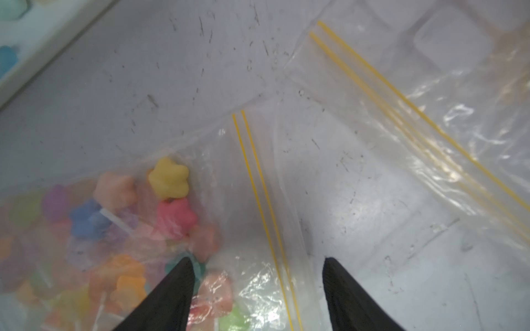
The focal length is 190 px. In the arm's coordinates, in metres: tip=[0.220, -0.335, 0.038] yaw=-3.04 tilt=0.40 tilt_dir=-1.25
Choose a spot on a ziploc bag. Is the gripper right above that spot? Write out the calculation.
Ziploc bag: at (98, 231)
Going straight down, the gripper lands at: (263, 249)
Error right in the image ~ -0.098 m
Error up in the image ~ 0.011 m
Image right, in the arm's axes = (cos(yaw), sin(yaw)) = (cos(-3.04), sin(-3.04)) = (-0.995, -0.101)
Image up, in the arm's axes = (-sin(yaw), cos(yaw)) = (0.101, -0.995)
Move = error right * image right + error up * image up = -0.098 * (-0.995, -0.101) + 0.011 * (0.101, -0.995) = (0.099, -0.001) m
Target = tip + move = (0.220, -0.335) + (0.099, -0.001) = (0.319, -0.336) m
Distance to move = sqrt(0.099**2 + (-0.001)**2) = 0.099 m
Lined up (within 0.02 m)? 0.099 >= 0.02, so no
